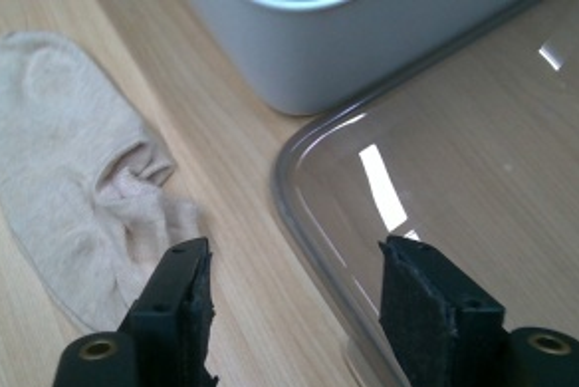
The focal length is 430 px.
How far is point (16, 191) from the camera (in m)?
0.225
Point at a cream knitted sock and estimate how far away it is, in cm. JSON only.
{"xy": [76, 163], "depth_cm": 22.6}
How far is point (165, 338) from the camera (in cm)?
7.1
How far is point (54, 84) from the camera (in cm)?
24.1
